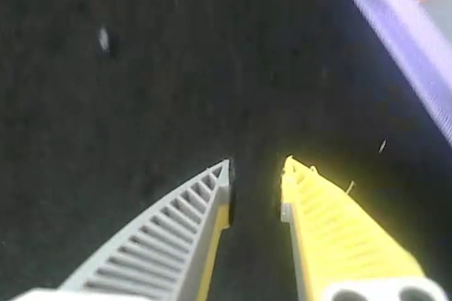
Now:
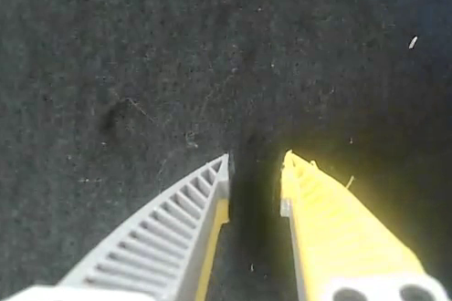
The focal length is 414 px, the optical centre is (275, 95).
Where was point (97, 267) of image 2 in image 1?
on the gripper
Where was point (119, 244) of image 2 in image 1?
on the gripper
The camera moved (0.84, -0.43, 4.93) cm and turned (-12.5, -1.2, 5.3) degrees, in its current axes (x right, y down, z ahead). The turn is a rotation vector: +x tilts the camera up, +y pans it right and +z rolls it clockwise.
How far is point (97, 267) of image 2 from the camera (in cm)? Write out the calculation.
Match in image 1: it moves with the camera, so can't triangulate
Depth ≈ 8.1 cm
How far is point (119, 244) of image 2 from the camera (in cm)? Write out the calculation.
Match in image 1: it moves with the camera, so can't triangulate
Depth ≈ 8.8 cm
